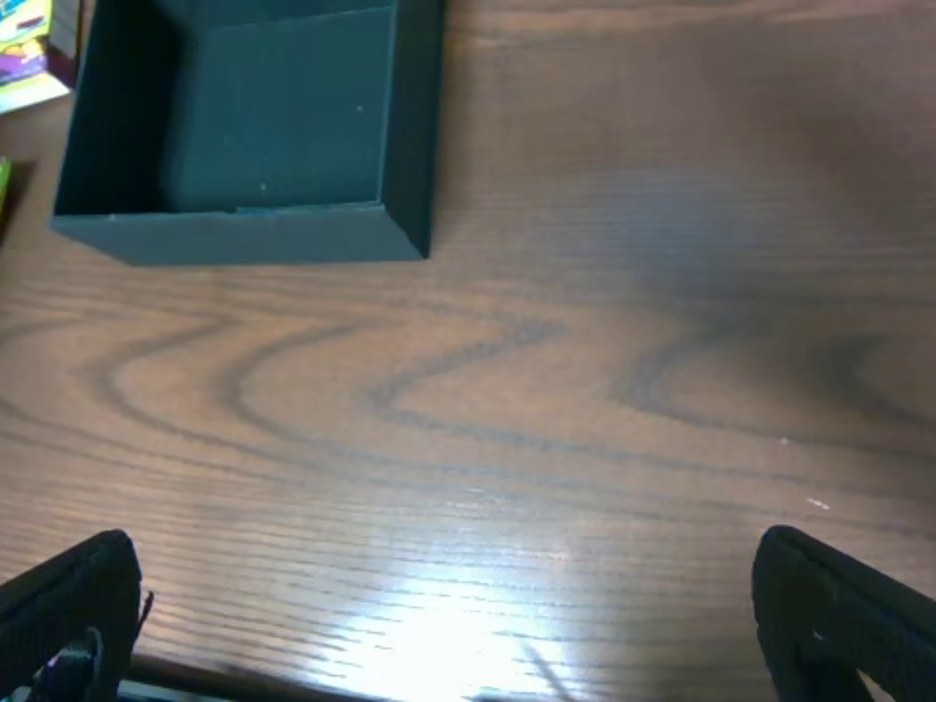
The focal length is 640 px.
The distance from the gripper fingertips to the box seen at (250,149) is what? In cm, please. Digits only.
38.3
